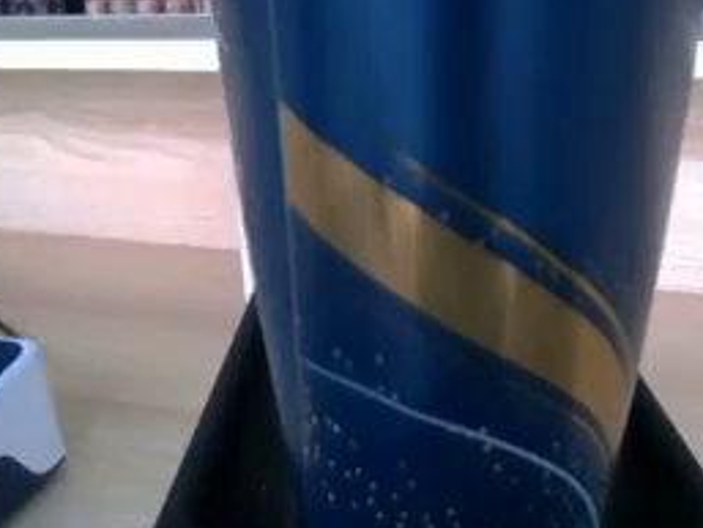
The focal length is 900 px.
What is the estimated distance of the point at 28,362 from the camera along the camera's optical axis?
360mm

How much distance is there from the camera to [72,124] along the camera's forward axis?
0.637 m

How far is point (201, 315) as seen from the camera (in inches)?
20.90

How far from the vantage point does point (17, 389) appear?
0.354m

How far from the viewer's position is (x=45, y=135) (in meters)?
0.653

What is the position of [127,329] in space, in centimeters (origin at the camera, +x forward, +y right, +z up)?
(51.6, -13.0, -3.9)

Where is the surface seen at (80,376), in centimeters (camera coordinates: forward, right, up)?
(47.0, -14.3, -6.0)

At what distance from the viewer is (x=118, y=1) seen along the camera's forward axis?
214.0 cm

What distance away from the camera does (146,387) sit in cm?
45.2

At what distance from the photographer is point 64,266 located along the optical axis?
0.616 metres

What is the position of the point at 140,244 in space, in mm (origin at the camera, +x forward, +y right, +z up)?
(647, -152, 13)

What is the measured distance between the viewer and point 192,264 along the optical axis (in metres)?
0.607
